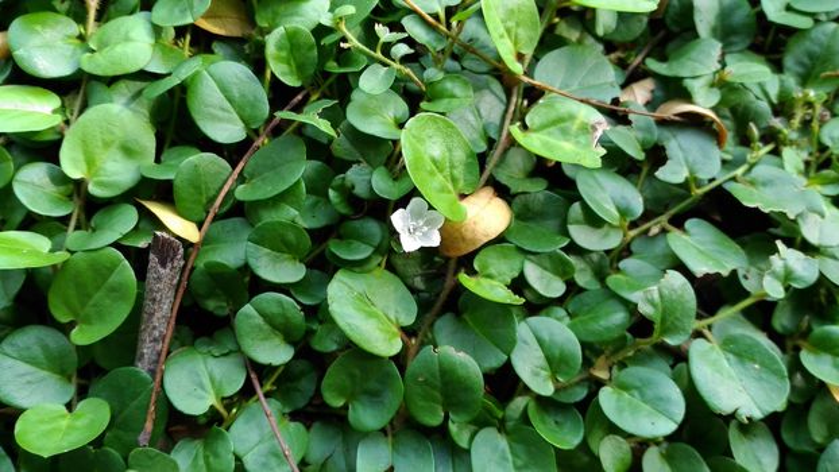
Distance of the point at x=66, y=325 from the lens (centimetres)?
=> Roughly 19.5 cm from the viewpoint.
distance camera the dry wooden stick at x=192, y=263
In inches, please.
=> 7.7 in.
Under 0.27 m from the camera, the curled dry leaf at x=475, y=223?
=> Yes.
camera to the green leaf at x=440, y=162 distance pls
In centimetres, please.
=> 19.7 cm from the camera.
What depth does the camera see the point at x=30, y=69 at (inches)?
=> Around 7.9 in.
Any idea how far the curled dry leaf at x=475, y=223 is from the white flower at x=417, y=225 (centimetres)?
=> It's about 1.0 cm.
